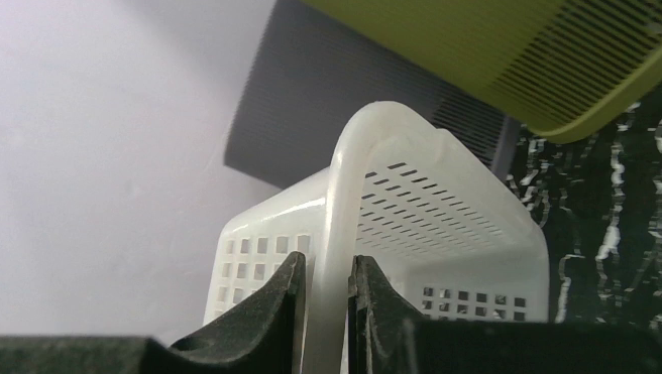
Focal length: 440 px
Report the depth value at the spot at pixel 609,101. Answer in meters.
It's about 0.349 m away.
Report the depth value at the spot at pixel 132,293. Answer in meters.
It's about 0.623 m away.
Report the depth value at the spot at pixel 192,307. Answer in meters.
It's about 0.638 m away.
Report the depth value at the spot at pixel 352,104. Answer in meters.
It's about 0.467 m away.
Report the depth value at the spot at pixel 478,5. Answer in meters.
It's about 0.324 m away.
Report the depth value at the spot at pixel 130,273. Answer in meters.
It's about 0.626 m away.
